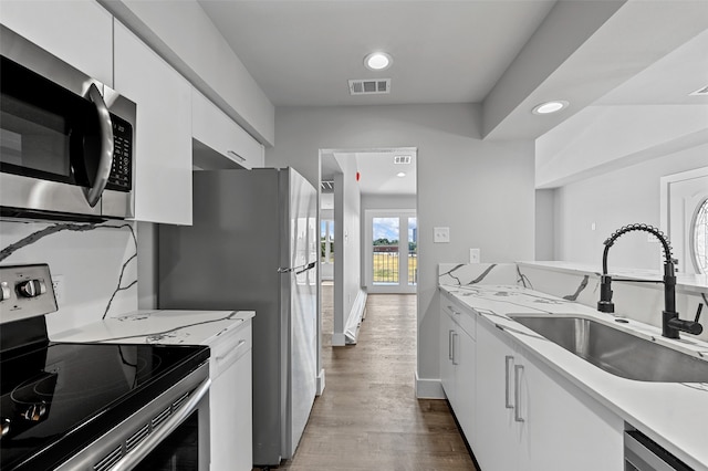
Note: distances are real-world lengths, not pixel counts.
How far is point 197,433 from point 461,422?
5.31ft

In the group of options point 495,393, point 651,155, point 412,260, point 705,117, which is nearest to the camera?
point 495,393

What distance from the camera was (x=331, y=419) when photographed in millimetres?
2518

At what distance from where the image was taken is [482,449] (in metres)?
1.77

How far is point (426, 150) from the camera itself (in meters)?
2.92

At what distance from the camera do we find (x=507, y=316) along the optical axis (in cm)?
175

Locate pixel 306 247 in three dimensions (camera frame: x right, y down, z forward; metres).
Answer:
(-0.31, 0.08, 2.36)

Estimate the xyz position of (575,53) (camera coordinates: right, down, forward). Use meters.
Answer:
(0.95, -0.78, 1.53)

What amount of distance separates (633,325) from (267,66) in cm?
241

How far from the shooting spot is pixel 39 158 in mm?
909

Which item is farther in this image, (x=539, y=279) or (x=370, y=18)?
(x=539, y=279)

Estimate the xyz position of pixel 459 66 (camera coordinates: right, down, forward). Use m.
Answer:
(0.68, -1.08, 2.29)

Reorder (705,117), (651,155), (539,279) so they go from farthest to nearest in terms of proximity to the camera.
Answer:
(651,155) → (705,117) → (539,279)

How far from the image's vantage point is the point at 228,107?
2078 millimetres

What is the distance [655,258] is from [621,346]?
369 centimetres

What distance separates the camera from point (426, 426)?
2.44m

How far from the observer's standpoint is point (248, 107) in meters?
2.36

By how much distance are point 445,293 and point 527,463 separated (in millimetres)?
1505

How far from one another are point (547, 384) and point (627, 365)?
60 centimetres

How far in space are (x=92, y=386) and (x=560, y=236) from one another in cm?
755

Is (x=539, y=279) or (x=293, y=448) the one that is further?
(x=539, y=279)

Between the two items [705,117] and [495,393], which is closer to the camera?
[495,393]

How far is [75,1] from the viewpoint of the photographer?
41.3 inches
